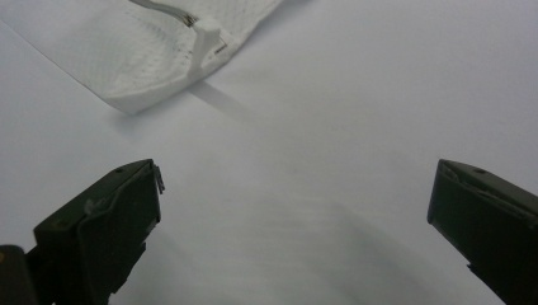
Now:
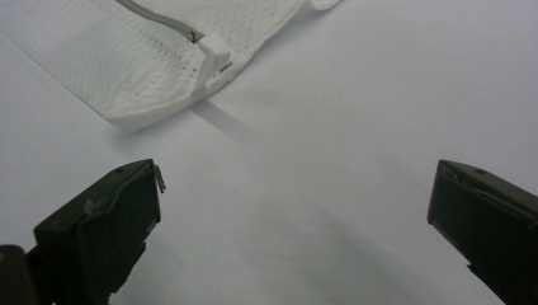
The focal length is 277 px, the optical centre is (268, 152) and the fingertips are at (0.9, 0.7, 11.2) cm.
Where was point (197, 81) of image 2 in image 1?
[192, 62]
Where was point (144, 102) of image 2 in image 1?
[141, 83]
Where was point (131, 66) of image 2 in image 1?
[130, 51]
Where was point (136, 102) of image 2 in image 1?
[134, 83]
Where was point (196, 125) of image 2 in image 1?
[194, 105]
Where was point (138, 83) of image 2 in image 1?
[137, 66]
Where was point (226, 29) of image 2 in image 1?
[221, 13]
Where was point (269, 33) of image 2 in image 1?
[263, 13]
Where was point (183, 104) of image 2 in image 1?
[180, 85]
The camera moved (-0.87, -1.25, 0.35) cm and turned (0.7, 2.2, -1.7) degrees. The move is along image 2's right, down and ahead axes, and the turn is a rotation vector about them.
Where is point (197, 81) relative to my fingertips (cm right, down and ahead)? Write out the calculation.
Match in image 1: (192, 62)
Lens distortion: small
Corrected for the turn = (192, 62) rotated by (-0.7, -2.2, 1.7) degrees = (183, 62)
Parallax in y = 62 - 81 = -19 px
Pixels from centre = 62 - 152 = -90 px
Depth = (focal length * move down - pixels from centre * move ahead) / parallax = (277 * (-1.25) - (-90) * 0.35) / (-19) = (-346.25 - (-31.5)) / (-19) = -314.75 / (-19) = 16.6 cm
Right of the camera = (x - centre x) * depth / focal length = (197 - 268) * 16.6 / 277 = -4.3 cm
Down from the camera = (y - centre y) * depth / focal length = (81 - 152) * 16.6 / 277 = -4.3 cm
From the fingertips = (right, down, depth) - fingertips = (-4.3, -4.3, 16.6) - (0.9, 0.7, 11.2) = (-5.2, -5.0, 5.4) cm
Between the fingers? no
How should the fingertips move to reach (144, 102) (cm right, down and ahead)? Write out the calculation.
Match in image 1: (141, 83)
Lens distortion: small
Corrected for the turn = (141, 83) rotated by (-0.7, -2.2, 1.7) degrees = (130, 81)
Parallax in y = 81 - 102 = -21 px
Pixels from centre = 81 - 152 = -71 px
Depth = (focal length * move down - pixels from centre * move ahead) / parallax = (277 * (-1.25) - (-71) * 0.35) / (-21) = (-346.25 - (-24.85)) / (-21) = -321.4 / (-21) = 15.3 cm
Right of the camera = (x - centre x) * depth / focal length = (144 - 268) * 15.3 / 277 = -6.8 cm
Down from the camera = (y - centre y) * depth / focal length = (102 - 152) * 15.3 / 277 = -2.8 cm
From the fingertips = (right, down, depth) - fingertips = (-6.8, -2.8, 15.3) - (0.9, 0.7, 11.2) = (-7.7, -3.5, 4.1) cm
Between the fingers? no
